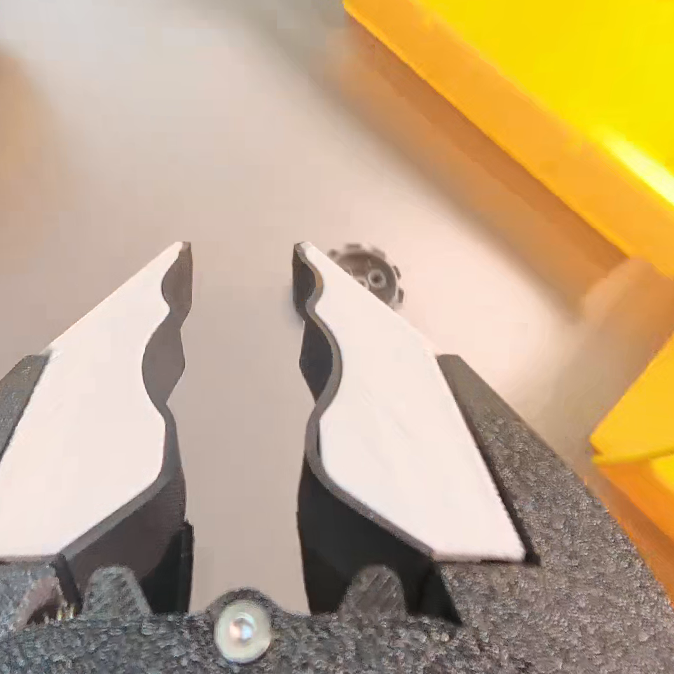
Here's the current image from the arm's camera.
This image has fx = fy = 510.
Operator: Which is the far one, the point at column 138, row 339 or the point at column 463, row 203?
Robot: The point at column 463, row 203 is more distant.
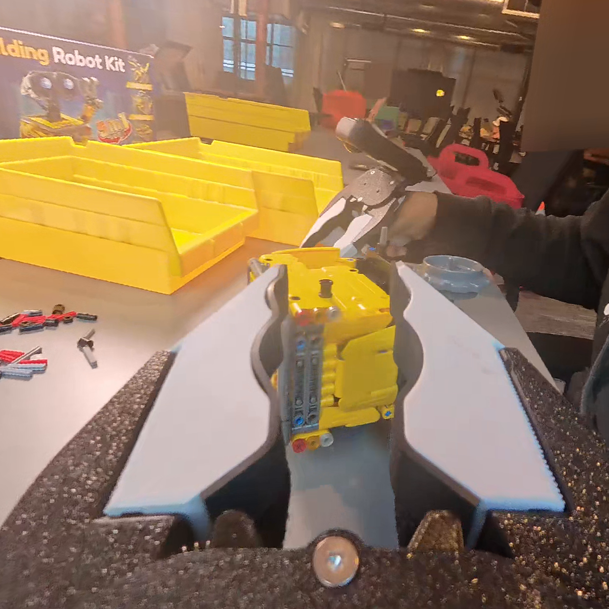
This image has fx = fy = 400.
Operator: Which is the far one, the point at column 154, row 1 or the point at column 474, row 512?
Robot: The point at column 154, row 1 is more distant.
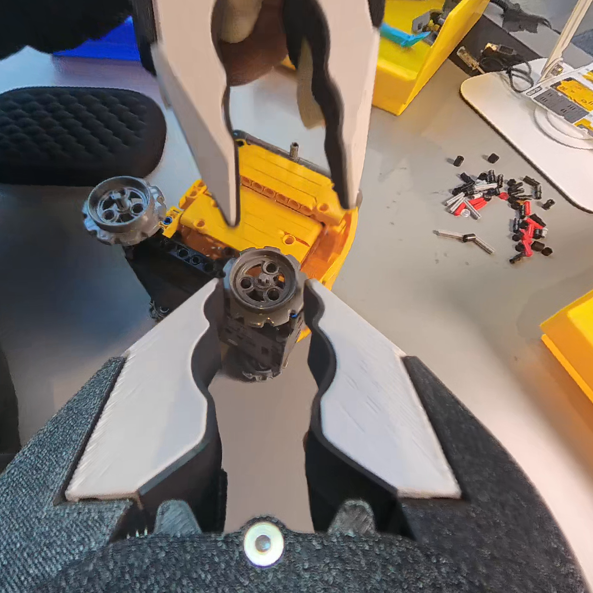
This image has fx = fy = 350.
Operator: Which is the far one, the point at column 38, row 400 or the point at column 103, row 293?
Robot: The point at column 103, row 293 is more distant.
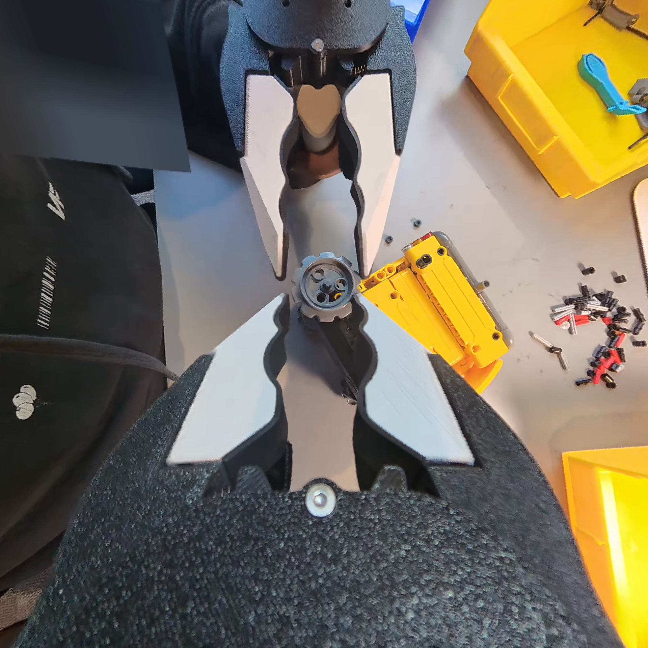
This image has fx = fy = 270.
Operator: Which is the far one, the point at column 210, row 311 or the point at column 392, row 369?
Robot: The point at column 210, row 311 is more distant.
